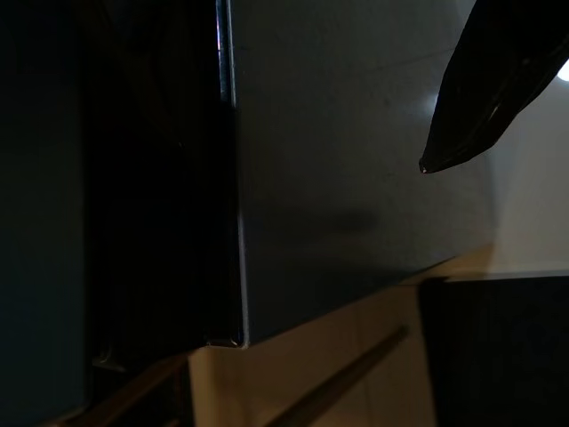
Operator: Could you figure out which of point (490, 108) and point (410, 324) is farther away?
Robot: point (410, 324)
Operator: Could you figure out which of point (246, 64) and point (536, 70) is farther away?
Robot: point (246, 64)
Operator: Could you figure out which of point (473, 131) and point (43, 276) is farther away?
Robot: point (473, 131)
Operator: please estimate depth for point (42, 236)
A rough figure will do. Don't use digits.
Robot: six centimetres
